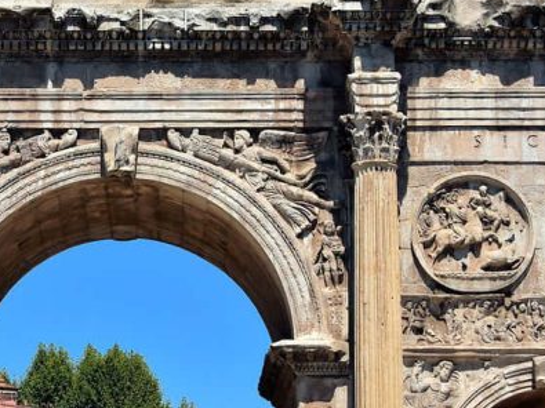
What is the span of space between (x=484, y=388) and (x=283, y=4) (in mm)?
4103

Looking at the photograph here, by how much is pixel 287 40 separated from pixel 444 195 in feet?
6.96

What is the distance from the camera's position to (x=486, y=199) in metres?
23.1

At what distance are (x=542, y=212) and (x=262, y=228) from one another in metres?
2.71

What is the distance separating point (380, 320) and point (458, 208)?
1.57m

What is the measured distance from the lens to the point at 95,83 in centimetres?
2287

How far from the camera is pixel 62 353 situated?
243 feet

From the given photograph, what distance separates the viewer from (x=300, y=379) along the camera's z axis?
22538 millimetres

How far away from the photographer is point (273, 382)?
79.8 feet

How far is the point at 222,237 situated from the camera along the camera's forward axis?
78.7 feet

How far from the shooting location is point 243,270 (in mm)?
24800

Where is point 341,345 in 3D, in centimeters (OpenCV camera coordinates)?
(64, 133, 2245)

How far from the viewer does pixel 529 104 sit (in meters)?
23.1

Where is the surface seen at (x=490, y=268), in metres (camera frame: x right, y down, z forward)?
(2.08, 0.61, 22.94)

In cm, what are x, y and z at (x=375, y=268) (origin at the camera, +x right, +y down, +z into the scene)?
(96, 59, 2221)

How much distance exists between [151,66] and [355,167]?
87.6 inches

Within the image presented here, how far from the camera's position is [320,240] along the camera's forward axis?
22.8 metres

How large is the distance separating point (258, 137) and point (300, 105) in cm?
50
